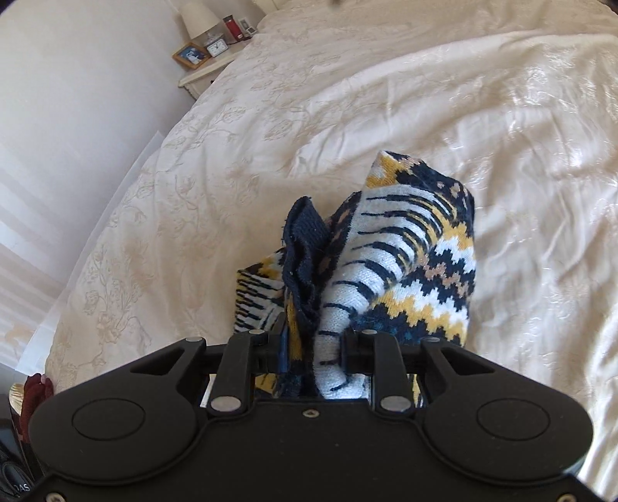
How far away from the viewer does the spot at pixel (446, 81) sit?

The camera is 0.391 meters from the spot at pixel (446, 81).

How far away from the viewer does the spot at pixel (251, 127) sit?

The camera is 0.534 meters from the spot at pixel (251, 127).

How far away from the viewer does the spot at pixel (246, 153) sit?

The camera is 0.478 meters from the spot at pixel (246, 153).

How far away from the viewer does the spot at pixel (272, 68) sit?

The camera is 0.667 meters from the spot at pixel (272, 68).

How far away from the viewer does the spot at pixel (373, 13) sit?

The camera is 0.680 meters from the spot at pixel (373, 13).

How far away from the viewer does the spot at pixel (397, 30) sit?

The camera is 0.588 meters from the spot at pixel (397, 30).

